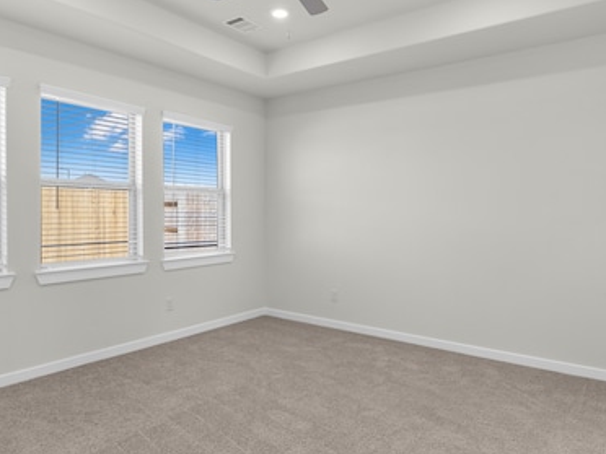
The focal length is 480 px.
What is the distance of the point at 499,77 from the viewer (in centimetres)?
418

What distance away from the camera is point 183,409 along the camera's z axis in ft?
10.7

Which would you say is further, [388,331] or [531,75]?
[388,331]

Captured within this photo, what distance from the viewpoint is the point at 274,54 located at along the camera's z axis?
4973mm

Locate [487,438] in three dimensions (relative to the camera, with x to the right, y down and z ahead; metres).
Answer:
(1.08, 1.23, 2.87)

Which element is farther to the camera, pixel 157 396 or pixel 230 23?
pixel 230 23

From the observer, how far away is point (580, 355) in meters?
3.93

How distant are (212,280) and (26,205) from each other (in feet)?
6.90

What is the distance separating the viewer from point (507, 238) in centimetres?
424

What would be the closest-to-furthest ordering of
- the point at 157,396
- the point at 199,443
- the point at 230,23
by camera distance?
the point at 199,443 < the point at 157,396 < the point at 230,23

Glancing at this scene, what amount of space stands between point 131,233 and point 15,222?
3.48 feet

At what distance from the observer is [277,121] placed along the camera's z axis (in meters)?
5.85

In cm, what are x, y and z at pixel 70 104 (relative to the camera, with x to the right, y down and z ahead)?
(-199, -105, 406)

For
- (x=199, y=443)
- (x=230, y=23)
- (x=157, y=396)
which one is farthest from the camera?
(x=230, y=23)

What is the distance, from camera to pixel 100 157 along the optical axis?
14.1 ft

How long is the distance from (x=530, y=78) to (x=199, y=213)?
3.53 m

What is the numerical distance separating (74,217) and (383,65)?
3.16 m

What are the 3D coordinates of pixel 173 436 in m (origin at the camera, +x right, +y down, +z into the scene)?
(-0.76, 1.22, 2.89)

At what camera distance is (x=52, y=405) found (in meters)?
3.32

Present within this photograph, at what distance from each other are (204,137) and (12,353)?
2746 mm

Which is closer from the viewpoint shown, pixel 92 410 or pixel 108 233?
pixel 92 410

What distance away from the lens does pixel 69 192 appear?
4108mm

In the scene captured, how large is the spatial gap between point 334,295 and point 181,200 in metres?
1.98
